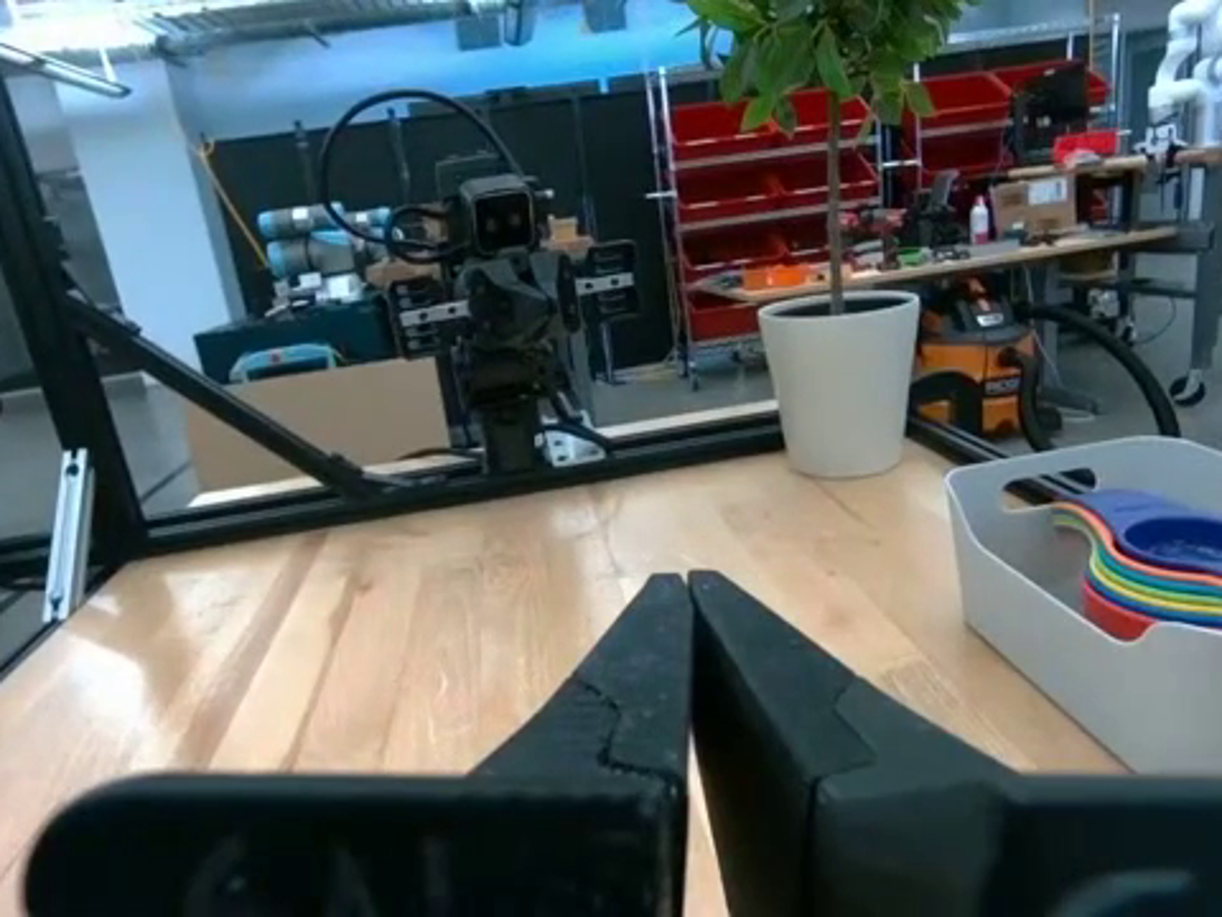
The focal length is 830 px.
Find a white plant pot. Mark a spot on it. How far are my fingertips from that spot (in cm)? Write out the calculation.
Where the fingertips would meet: at (681, 608), depth ≈ 10.9 cm
White plant pot: at (836, 355), depth ≈ 64.2 cm
Ahead = object depth - fingertip depth = 64.2 - 10.9 = 53.3 cm
Right of the fingertips ≈ 17.2 cm
Down from the fingertips ≈ -10.6 cm
Distance = sqrt(ahead^2 + right^2 + down^2) = sqrt(53.3^2 + 17.2^2 + (-10.6)^2) = 57.0 cm
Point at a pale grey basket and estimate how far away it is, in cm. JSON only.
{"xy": [1202, 701], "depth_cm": 29.0}
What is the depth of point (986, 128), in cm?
399.5
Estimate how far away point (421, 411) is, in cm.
223.9
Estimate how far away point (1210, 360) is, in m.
3.278
